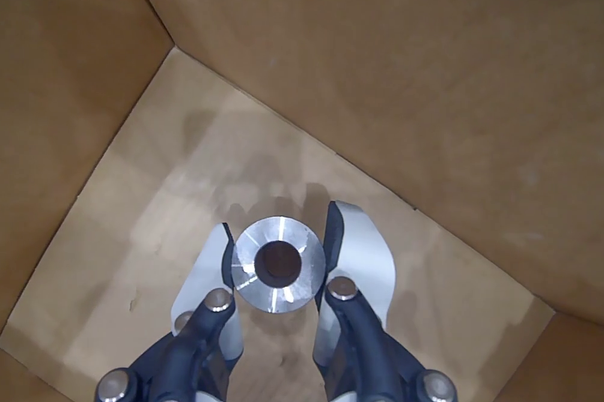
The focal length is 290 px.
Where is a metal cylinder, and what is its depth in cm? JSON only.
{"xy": [279, 264], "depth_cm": 10.8}
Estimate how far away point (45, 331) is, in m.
0.179
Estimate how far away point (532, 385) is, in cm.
16.5
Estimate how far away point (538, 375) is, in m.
0.165
